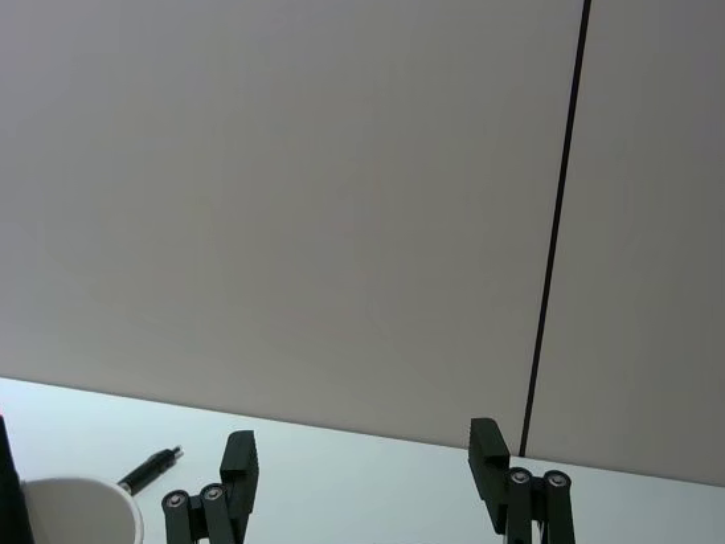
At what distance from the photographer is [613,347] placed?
379 mm

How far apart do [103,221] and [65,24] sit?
0.501 ft

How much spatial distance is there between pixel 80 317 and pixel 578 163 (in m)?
0.444

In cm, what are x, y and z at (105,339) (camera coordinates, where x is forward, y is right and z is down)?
(48.2, -24.2, 6.4)

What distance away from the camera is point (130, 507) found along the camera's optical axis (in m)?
0.209

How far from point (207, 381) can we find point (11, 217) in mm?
230

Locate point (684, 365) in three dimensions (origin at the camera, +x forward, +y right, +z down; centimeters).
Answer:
(37.2, 23.0, 6.7)

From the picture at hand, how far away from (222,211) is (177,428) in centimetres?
19.8

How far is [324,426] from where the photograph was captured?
1.511 feet

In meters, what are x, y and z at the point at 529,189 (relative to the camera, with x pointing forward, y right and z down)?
(0.356, 0.113, -0.055)

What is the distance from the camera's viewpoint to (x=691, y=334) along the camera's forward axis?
0.363m

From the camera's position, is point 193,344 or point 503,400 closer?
point 503,400

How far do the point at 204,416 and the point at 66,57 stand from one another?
317 millimetres

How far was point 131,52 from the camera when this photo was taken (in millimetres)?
388

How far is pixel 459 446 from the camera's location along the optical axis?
0.436m

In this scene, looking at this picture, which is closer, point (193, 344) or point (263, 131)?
point (263, 131)

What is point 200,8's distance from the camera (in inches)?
14.43

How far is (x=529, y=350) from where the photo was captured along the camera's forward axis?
0.394m

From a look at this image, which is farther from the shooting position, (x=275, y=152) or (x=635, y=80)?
(x=275, y=152)

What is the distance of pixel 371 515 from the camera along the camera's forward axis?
0.377m

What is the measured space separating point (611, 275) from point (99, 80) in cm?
40.7

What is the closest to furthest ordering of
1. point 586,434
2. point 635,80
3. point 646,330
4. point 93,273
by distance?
point 635,80
point 646,330
point 586,434
point 93,273

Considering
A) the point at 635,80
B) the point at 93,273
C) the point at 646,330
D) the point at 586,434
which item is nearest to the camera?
the point at 635,80
